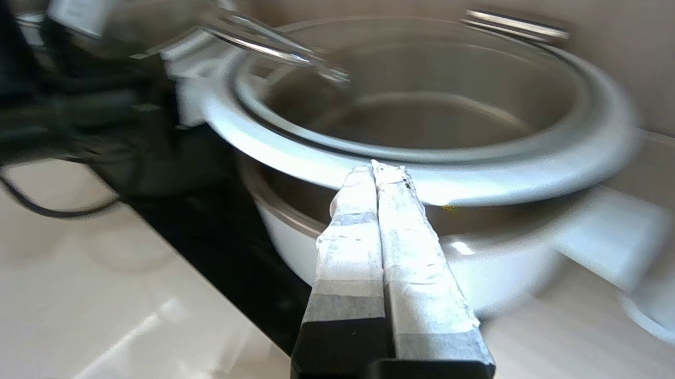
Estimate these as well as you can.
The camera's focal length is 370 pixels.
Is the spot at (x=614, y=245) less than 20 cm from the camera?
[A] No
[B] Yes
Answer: [A] No
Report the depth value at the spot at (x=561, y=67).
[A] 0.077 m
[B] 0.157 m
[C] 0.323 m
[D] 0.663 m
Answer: [C] 0.323 m
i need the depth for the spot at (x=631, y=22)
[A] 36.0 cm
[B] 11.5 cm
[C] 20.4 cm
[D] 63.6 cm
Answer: [A] 36.0 cm
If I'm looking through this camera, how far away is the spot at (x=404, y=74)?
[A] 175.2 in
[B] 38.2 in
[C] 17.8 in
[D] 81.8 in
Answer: [C] 17.8 in
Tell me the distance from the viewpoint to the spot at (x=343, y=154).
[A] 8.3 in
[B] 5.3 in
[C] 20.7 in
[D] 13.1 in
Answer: [A] 8.3 in
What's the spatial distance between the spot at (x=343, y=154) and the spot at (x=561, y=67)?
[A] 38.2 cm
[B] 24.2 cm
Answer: [B] 24.2 cm
